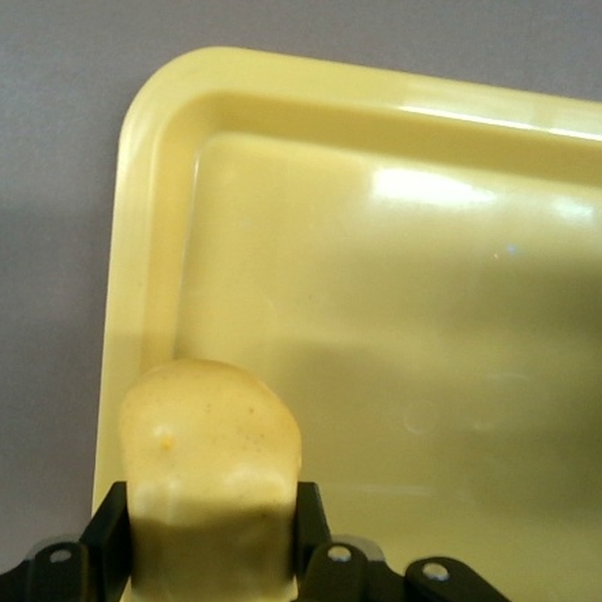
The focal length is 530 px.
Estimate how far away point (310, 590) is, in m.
0.102
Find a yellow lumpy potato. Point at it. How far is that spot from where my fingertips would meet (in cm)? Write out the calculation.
Where the fingertips would meet: pixel (215, 533), depth ≈ 16.4 cm
Yellow lumpy potato: pixel (210, 436), depth ≈ 13.4 cm
Forward = object depth - fingertip depth = 13.4 - 16.4 = -3.0 cm
Right of the fingertips ≈ 0.1 cm
Down from the fingertips ≈ -3.6 cm
Total distance = √(forward² + right² + down²) = √((-3.0)² + 0.1² + (-3.6)²) = 4.7 cm
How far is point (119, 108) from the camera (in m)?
0.220
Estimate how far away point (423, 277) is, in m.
0.230
